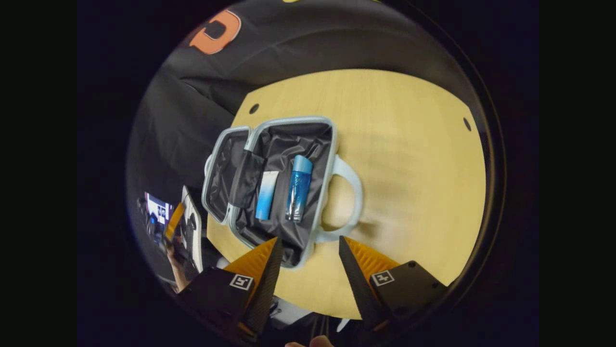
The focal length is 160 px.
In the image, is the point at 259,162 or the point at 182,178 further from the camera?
the point at 182,178

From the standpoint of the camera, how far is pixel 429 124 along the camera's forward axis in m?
0.236

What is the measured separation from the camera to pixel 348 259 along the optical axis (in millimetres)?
107

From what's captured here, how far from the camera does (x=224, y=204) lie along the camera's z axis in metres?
0.403

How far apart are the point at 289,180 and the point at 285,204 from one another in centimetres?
6.2

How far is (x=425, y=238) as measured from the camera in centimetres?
19.9

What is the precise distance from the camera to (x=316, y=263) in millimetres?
283

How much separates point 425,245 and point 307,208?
25.4 centimetres

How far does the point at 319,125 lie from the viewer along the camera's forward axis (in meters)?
0.281

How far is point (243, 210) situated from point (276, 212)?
0.100 meters

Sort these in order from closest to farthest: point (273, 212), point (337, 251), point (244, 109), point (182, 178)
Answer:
point (337, 251), point (273, 212), point (244, 109), point (182, 178)

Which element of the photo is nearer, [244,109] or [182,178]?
[244,109]

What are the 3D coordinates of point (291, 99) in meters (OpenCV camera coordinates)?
(-0.058, -0.292, 0.455)

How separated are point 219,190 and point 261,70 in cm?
52.8

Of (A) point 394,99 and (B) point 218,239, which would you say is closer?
(A) point 394,99

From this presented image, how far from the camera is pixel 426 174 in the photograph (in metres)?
0.228

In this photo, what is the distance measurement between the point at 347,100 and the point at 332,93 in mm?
62

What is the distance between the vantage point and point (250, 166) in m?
0.364

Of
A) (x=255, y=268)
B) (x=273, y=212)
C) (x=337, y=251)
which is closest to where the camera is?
(x=255, y=268)

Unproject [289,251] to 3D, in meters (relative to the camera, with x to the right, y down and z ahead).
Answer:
(-0.038, 0.169, 0.270)

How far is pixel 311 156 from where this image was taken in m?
0.328

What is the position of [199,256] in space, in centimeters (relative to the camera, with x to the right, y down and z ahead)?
(-54.0, 44.6, 50.4)

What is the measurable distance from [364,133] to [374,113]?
67 millimetres
